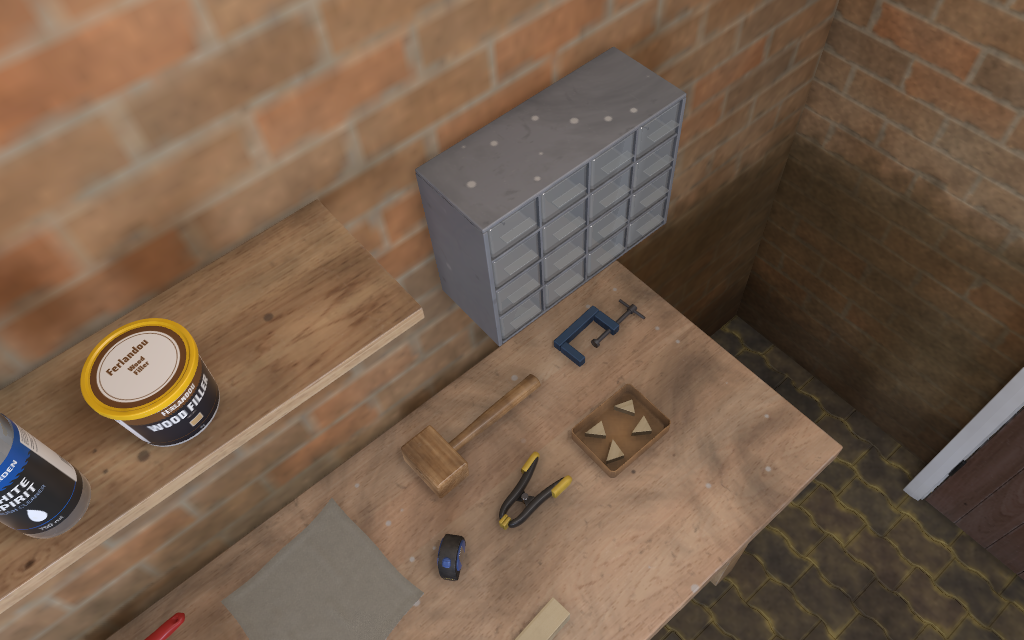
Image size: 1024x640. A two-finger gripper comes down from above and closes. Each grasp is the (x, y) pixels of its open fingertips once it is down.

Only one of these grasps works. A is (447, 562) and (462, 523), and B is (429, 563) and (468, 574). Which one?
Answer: B

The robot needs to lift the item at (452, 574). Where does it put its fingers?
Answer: [[434, 553], [468, 559]]

